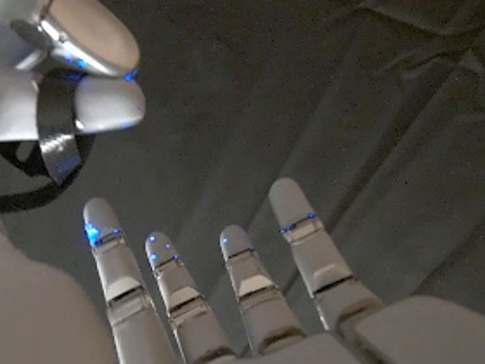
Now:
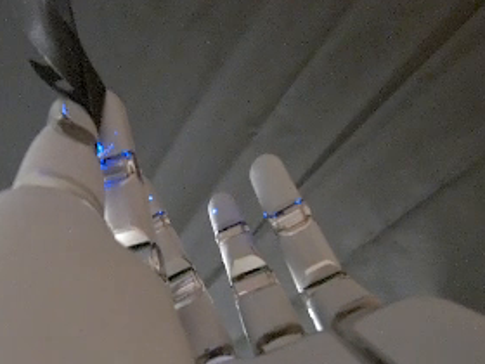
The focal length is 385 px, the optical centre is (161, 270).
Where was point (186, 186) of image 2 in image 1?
hidden
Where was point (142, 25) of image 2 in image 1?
[133, 165]
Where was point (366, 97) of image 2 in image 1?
[335, 200]
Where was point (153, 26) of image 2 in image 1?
[141, 165]
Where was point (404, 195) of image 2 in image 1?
[393, 288]
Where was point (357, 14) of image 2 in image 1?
[312, 132]
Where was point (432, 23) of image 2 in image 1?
[380, 130]
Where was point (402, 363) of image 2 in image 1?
on the gripper
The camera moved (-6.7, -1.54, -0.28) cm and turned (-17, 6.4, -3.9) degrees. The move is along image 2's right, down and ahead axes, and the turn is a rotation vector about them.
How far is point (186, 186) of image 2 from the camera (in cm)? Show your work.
In image 1: hidden, so can't triangulate
Depth by eye ≈ 56.7 cm
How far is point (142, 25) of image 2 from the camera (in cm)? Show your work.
In image 1: (133, 165)
Lens distortion: small, but non-square pixels can throw off triangulation
Depth by eye ≈ 53.7 cm
